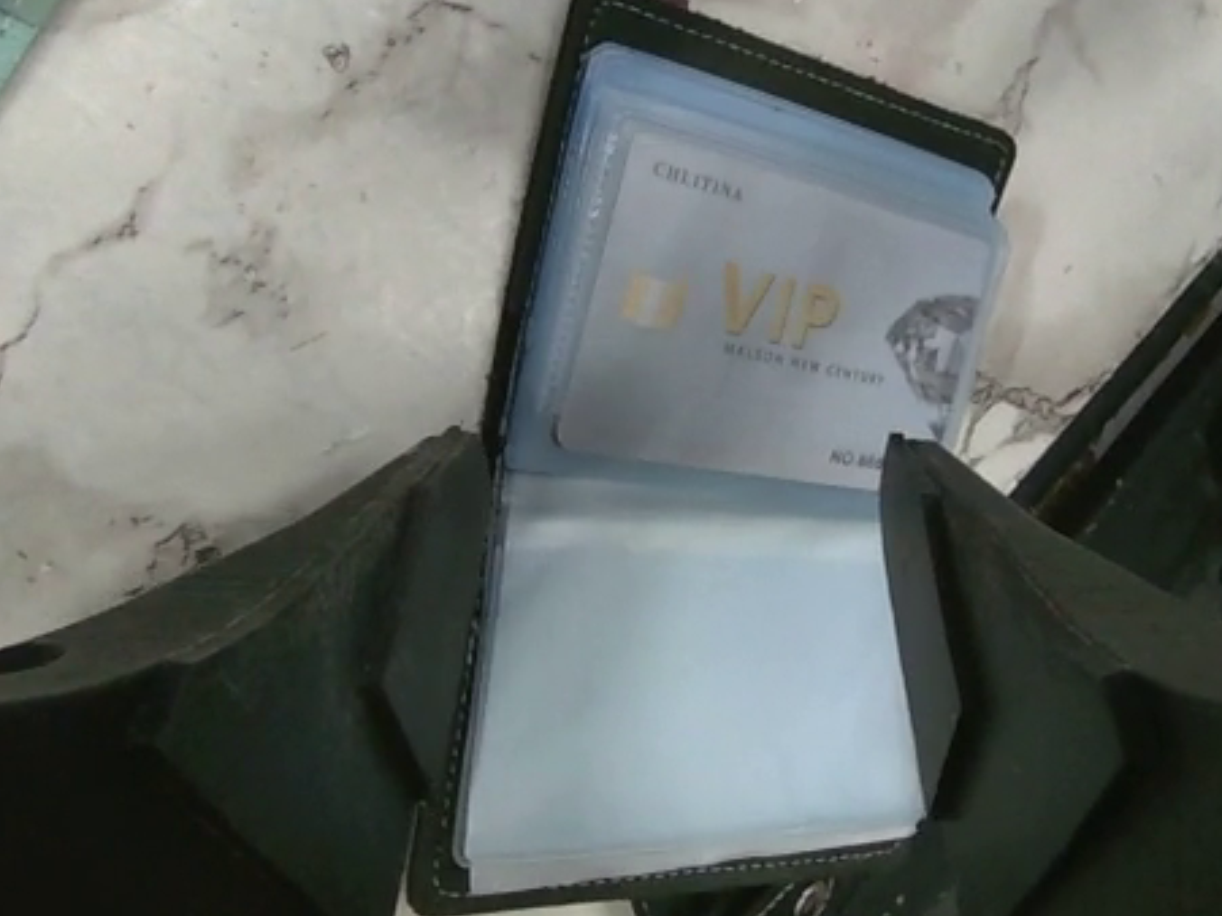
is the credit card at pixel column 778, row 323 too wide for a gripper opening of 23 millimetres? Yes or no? Yes.
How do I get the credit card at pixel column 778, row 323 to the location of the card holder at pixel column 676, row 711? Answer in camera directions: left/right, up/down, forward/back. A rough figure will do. 19 millimetres left, 69 millimetres down, 3 millimetres back.
